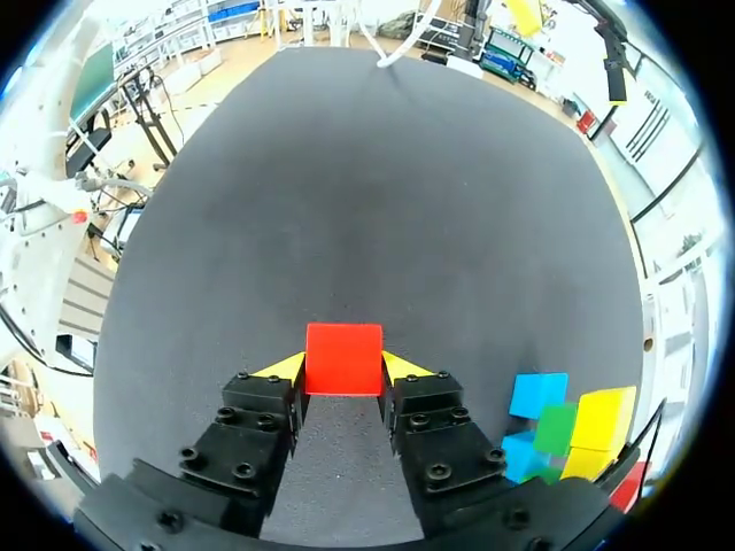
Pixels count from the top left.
depth of the red cube @ [343, 349] - 9 cm
the red cube @ [343, 349] width - 3 cm
